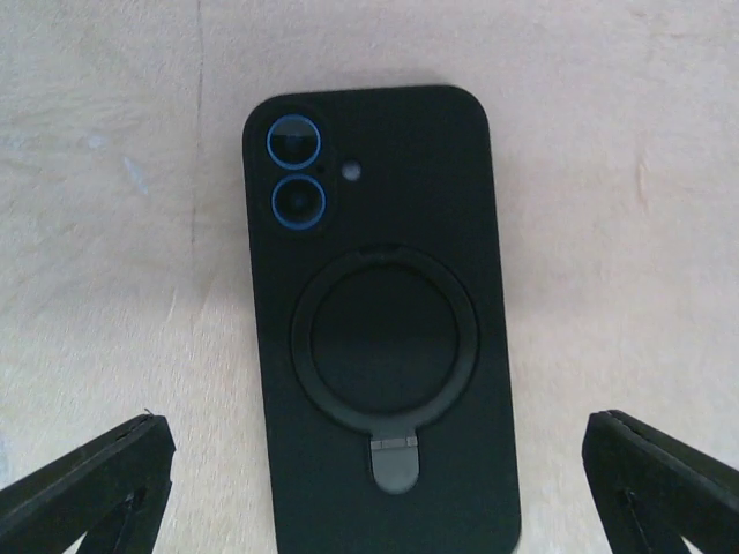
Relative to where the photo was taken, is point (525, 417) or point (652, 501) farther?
point (525, 417)

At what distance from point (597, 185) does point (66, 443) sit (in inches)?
7.50

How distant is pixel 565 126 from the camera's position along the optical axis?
5.86 inches

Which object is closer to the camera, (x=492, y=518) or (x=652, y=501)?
(x=652, y=501)

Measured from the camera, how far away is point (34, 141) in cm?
13.9

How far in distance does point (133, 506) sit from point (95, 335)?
0.08 m

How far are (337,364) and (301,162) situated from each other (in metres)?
0.06

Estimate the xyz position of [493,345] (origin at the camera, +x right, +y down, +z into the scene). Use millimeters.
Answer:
(37, 20, 137)

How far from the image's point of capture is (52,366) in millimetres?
140

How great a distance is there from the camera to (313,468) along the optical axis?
0.13 meters

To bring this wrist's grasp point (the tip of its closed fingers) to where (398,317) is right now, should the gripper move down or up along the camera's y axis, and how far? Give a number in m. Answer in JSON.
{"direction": "up", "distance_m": 0.022}

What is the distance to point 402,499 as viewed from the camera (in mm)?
135

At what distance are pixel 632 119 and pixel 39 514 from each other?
0.18 metres

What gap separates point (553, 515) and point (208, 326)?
12.9 centimetres

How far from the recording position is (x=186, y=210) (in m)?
0.14

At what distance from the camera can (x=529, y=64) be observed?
148 mm

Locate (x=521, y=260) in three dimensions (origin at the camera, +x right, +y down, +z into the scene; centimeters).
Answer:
(4.9, -0.6, 14.8)

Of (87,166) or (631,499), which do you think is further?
(87,166)

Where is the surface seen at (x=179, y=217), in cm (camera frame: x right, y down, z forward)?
(-6.0, -1.9, 14.2)

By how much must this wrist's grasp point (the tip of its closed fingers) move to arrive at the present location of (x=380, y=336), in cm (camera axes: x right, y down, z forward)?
(0.1, -1.7, 3.9)

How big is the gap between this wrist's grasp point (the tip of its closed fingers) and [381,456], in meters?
0.04

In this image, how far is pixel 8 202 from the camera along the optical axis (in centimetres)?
13.9

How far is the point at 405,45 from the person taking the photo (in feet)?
0.48

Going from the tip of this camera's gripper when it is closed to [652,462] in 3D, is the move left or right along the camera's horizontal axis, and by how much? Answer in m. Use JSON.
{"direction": "right", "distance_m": 0.044}

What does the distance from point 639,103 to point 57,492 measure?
0.18m
